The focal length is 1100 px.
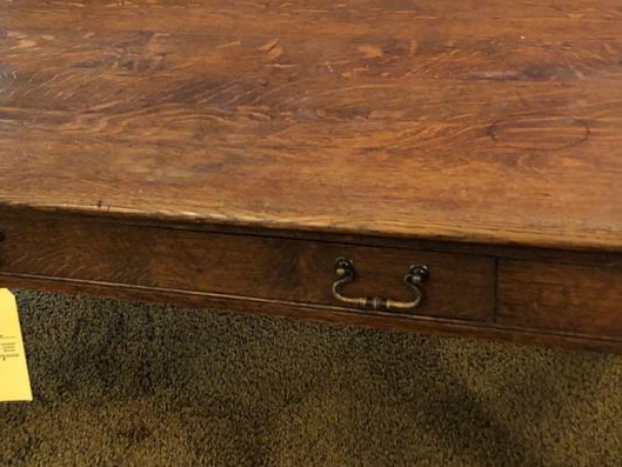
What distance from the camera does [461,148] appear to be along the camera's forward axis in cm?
102

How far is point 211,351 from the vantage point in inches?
56.0

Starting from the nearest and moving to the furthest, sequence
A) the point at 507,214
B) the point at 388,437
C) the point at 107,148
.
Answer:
the point at 507,214 → the point at 107,148 → the point at 388,437

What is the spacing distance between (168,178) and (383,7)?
556mm

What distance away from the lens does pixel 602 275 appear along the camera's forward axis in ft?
3.00

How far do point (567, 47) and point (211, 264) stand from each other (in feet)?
1.67

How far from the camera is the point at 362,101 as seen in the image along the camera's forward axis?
3.75 feet

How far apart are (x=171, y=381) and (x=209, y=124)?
0.40 meters

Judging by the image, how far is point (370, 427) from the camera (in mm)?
1275

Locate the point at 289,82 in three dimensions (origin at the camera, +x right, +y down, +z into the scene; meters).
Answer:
(-0.02, -0.17, 1.21)

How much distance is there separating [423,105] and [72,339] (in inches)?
24.0

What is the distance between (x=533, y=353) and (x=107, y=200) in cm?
65

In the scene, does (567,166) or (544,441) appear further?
(544,441)

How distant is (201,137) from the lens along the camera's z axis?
1076 mm

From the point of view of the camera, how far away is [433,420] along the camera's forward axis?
128 cm

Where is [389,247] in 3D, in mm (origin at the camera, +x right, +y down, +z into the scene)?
(67, 12, 947)

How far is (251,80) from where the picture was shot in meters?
1.22

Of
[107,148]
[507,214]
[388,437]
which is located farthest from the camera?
[388,437]

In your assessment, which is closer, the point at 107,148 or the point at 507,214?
the point at 507,214

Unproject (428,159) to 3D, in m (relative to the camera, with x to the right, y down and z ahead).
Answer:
(0.11, -0.07, 1.00)

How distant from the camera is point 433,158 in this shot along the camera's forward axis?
1006 mm

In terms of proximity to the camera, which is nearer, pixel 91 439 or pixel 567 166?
pixel 567 166

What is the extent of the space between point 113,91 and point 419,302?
1.47ft
